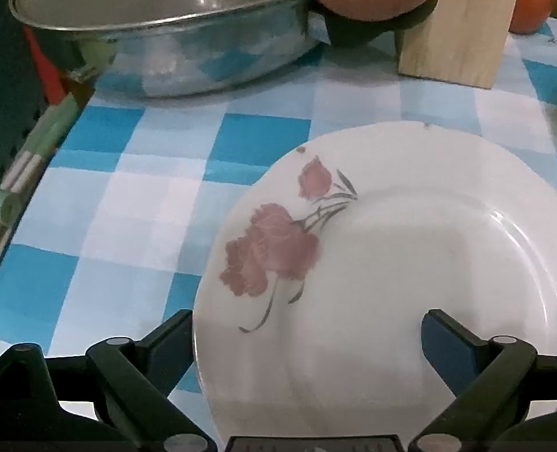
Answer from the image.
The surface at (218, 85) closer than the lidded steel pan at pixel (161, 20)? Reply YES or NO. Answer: NO
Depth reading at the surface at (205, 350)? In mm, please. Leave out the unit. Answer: 138
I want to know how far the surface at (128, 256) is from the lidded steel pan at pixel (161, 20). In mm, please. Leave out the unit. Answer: 117
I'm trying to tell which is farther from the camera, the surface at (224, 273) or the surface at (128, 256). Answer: surface at (128, 256)
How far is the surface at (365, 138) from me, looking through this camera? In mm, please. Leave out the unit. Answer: 170
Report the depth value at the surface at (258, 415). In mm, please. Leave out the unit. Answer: 131
